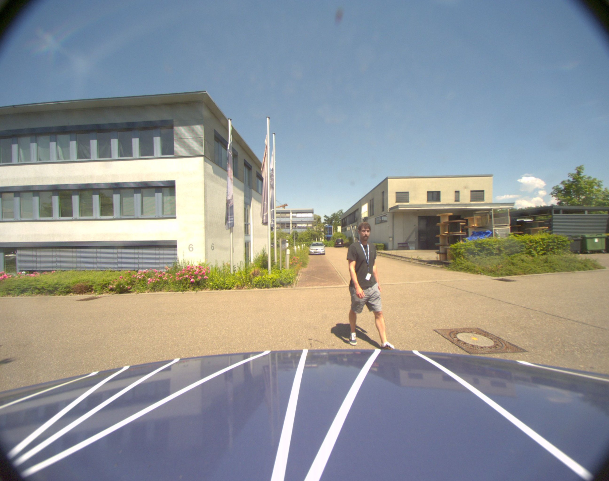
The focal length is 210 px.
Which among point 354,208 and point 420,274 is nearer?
point 420,274

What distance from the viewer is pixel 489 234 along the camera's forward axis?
425 inches

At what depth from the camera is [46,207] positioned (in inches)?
482

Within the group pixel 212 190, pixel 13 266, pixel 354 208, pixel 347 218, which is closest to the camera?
pixel 212 190

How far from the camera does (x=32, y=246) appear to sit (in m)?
12.3

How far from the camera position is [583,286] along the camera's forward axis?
257 inches

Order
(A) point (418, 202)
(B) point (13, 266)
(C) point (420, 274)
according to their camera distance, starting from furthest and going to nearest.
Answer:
(A) point (418, 202), (B) point (13, 266), (C) point (420, 274)

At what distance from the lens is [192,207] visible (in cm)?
1129

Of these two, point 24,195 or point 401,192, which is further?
point 401,192

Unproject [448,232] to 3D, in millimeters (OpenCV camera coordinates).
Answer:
(8132, -587, 12192)

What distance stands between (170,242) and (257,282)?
268 inches

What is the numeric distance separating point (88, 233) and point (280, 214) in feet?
181

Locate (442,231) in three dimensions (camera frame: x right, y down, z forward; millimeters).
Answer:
(7878, -630, 12329)

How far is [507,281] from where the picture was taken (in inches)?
303

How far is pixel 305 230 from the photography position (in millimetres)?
49539

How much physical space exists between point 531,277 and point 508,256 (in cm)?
198

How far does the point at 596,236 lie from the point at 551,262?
11.0 meters

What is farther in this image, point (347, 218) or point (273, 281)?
point (347, 218)

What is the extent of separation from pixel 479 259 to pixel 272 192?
32.1 feet

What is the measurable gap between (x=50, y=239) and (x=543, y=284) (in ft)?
75.1

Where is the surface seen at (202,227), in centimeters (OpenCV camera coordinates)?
(-544, -83, 1129)

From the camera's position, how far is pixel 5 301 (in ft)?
25.4

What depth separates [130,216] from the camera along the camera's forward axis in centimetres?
1191
